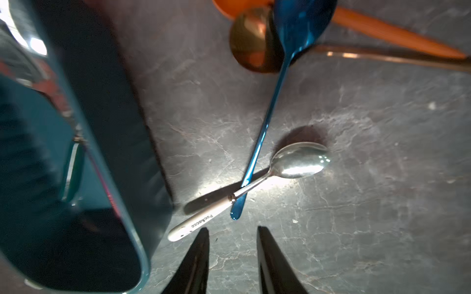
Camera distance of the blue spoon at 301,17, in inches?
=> 4.5
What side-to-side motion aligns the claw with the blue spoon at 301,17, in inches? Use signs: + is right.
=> +1.8
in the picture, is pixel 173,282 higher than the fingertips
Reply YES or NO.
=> NO.
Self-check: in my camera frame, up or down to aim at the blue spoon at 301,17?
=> up
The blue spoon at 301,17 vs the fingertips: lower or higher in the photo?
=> Higher.
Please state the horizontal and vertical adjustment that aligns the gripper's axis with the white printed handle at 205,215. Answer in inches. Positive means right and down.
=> (-1.2, +2.3)
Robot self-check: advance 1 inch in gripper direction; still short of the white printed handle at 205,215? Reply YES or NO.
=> YES.
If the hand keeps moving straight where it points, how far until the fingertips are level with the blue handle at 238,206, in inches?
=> 2.7
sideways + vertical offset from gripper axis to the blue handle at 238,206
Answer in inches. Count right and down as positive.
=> (+0.2, +1.9)
